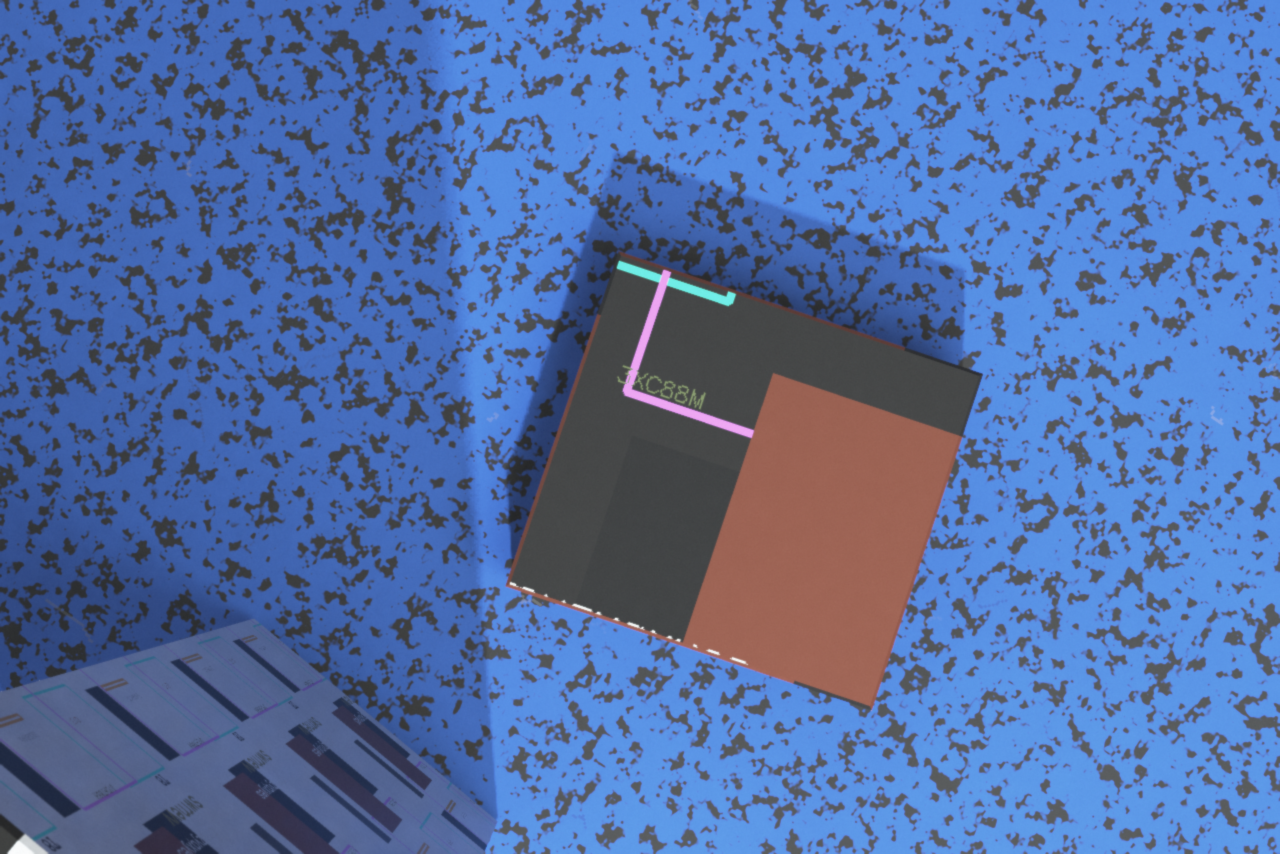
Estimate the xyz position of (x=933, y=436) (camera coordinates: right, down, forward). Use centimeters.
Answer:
(6.1, 0.2, 42.0)

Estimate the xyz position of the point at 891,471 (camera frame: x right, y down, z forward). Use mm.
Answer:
(52, 9, 419)

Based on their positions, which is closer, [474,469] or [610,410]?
[610,410]

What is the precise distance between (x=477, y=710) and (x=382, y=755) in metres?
0.035

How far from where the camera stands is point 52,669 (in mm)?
445

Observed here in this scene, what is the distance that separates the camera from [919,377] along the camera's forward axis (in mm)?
420

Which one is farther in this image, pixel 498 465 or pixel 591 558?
pixel 498 465

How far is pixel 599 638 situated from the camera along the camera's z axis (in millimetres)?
446

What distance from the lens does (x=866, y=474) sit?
419 mm

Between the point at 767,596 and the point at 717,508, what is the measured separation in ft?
0.069

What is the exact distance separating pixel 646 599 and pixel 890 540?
52mm

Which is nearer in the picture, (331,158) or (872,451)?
(872,451)

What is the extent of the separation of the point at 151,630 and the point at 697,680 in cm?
12.1

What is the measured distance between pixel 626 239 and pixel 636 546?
73mm

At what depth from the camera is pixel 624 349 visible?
0.420 m

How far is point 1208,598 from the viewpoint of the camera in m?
0.446

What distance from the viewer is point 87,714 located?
288mm

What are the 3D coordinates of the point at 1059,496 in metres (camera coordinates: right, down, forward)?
(0.093, 0.015, 0.447)

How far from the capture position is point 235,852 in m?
0.281

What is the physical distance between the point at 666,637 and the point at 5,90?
19.1cm

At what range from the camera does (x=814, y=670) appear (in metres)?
0.418
